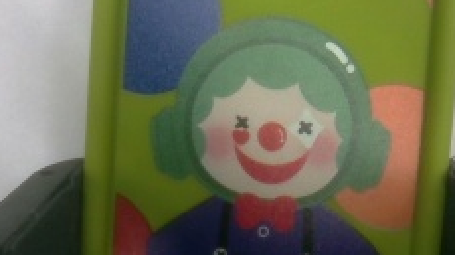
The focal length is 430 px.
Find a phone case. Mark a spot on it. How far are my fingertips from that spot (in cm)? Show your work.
Where the fingertips would meet: pixel (252, 175), depth ≈ 11.2 cm
Phone case: pixel (279, 16), depth ≈ 7.9 cm
Forward = object depth − fingertip depth = 7.9 − 11.2 = -3.3 cm
Right of the fingertips ≈ 0.2 cm
Down from the fingertips ≈ -3.1 cm
Total distance = √(forward² + right² + down²) = √((-3.3)² + 0.2² + (-3.1)²) = 4.5 cm
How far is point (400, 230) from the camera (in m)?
0.08
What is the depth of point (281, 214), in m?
0.08
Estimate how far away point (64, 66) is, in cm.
10.2
